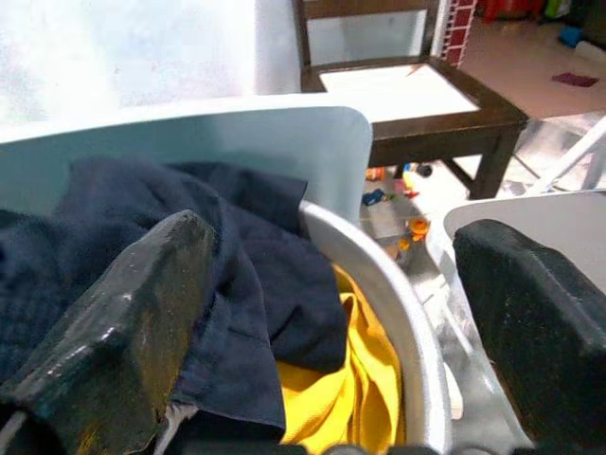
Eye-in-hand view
**Pick the nearer of the point at column 128, row 92 and the point at column 504, row 134. Format: JSON**
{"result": "point at column 504, row 134"}

**Nearer to camera: the point at column 220, row 424, or the point at column 512, row 343? Format: JSON**
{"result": "point at column 512, row 343"}

**If you measured from the camera, would the point at column 172, row 428 or the point at column 388, row 286 be closer? Format: JSON**
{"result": "point at column 172, row 428"}

**I'd like to know the distance between the point at column 172, row 428 and the point at column 229, row 89. In centimetres, please. Format: JSON**
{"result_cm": 102.8}

**The point at column 229, row 89 — depth, in centimetres? Format: JSON**
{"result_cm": 107.2}

**Calculate the distance from the point at column 220, row 424 to the point at column 388, row 286. In centimetres, please. Format: JSON**
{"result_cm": 14.7}

